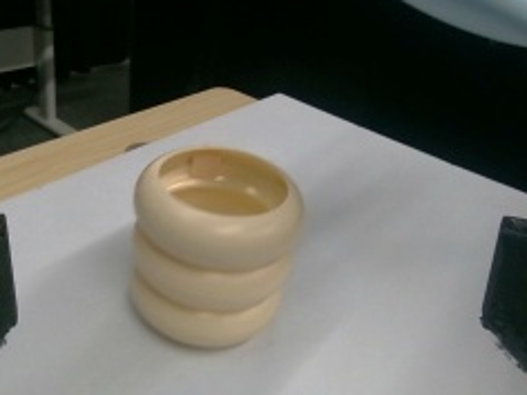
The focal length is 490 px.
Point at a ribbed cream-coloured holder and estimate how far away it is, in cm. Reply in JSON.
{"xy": [217, 201], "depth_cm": 32.9}
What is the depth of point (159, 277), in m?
0.282
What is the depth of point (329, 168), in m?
0.528
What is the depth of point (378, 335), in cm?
33.7
